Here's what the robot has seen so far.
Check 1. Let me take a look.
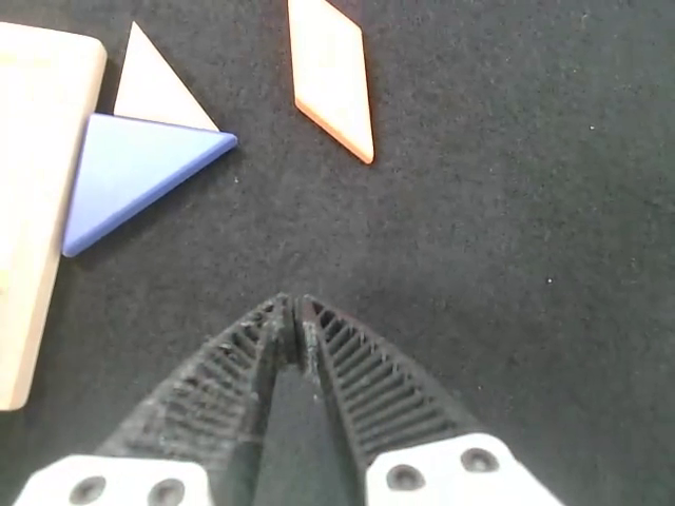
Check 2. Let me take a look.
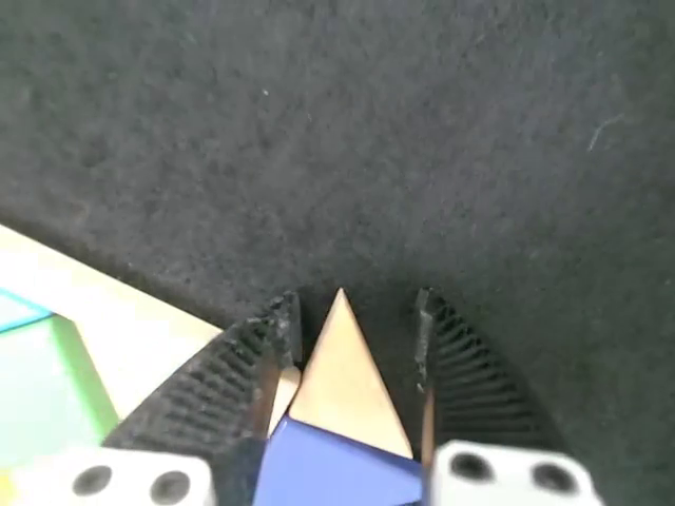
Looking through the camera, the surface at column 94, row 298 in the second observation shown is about 4.7 inches away.
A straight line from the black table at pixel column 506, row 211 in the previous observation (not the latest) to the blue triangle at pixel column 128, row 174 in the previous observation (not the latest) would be 5.2 inches long.
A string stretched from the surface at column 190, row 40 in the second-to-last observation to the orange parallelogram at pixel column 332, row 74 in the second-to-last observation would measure 2.1 inches.
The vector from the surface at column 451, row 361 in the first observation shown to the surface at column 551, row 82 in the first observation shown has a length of 4.4 inches.
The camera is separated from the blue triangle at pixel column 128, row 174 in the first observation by 6.2 inches.
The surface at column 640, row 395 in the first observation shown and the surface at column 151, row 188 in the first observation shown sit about 7.2 inches from each other.
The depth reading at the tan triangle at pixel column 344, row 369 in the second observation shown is 4.7 inches.
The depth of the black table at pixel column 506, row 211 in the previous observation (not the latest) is 6.9 inches.
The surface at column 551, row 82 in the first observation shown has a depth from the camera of 7.2 inches.
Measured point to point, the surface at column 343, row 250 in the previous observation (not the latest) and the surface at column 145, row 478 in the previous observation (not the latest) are 4.1 inches apart.
